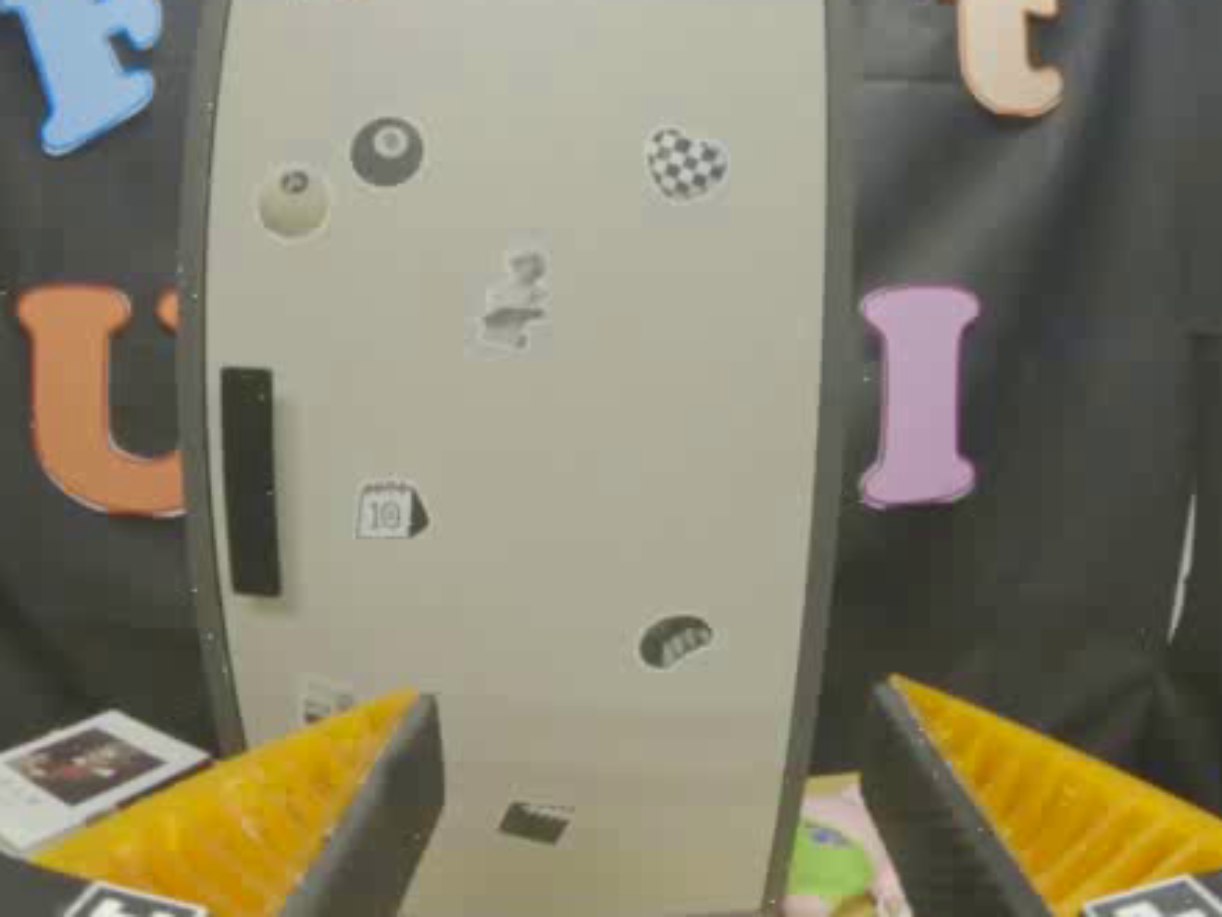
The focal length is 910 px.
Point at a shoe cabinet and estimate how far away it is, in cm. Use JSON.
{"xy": [520, 395], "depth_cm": 51.1}
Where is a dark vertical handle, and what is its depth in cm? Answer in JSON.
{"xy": [251, 479], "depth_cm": 49.0}
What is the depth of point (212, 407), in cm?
49.2
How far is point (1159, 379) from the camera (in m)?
1.153
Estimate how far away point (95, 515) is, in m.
0.955
